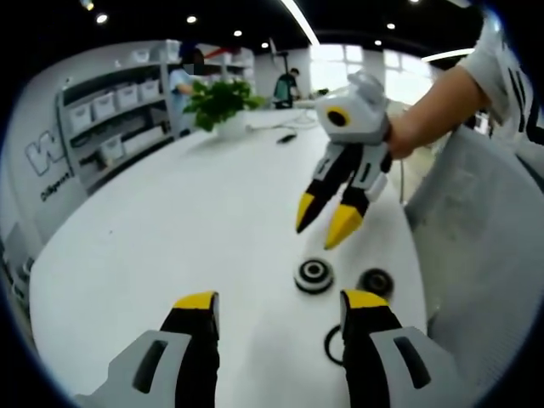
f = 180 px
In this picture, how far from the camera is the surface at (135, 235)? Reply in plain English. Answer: 11 in from the camera.
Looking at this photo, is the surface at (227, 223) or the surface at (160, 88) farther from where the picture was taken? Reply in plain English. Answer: That would be the surface at (160, 88).
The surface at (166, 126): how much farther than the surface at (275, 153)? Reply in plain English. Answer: Just about 64 in.
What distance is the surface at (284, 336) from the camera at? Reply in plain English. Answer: Its depth is about 6 in.
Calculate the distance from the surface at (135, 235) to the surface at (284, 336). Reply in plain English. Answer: Best guess: 13 in.
